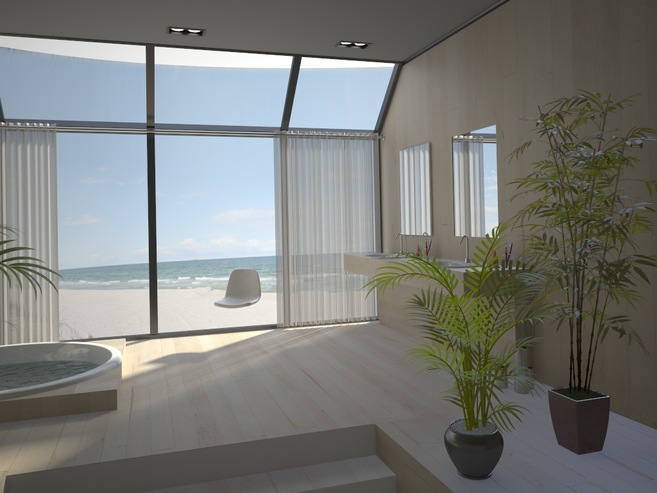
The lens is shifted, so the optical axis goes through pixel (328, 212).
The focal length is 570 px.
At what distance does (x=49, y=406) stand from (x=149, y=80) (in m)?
3.08

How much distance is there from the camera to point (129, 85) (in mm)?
15382

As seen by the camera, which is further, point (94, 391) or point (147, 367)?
point (147, 367)

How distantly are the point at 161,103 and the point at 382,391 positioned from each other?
13527 mm

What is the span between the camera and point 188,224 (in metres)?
15.8

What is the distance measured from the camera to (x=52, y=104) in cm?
1449

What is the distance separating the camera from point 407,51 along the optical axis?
216 inches

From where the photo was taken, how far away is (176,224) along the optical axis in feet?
51.5

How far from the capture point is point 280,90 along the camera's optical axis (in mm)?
16294

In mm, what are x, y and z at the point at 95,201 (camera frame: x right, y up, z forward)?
(-6142, 277, 14958)

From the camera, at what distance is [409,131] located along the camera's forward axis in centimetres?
575

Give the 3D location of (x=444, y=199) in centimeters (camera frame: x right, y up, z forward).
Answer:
(104, 12, 510)

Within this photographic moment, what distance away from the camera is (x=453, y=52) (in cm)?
490

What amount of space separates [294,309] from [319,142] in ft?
5.88

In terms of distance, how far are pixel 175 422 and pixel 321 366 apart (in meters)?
1.45

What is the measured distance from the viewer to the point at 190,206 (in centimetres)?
1581

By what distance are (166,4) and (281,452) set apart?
3175 mm

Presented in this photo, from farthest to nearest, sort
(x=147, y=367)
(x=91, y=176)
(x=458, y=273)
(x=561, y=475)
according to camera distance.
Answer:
(x=91, y=176) > (x=147, y=367) > (x=458, y=273) > (x=561, y=475)

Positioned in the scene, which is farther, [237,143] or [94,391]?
[237,143]

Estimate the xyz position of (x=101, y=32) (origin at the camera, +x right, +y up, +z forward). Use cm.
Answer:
(-190, 151, 475)

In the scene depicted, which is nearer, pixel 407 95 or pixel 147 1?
pixel 147 1

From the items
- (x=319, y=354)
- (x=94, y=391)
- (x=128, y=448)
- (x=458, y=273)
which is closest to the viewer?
(x=128, y=448)

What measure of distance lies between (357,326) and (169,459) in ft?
11.3
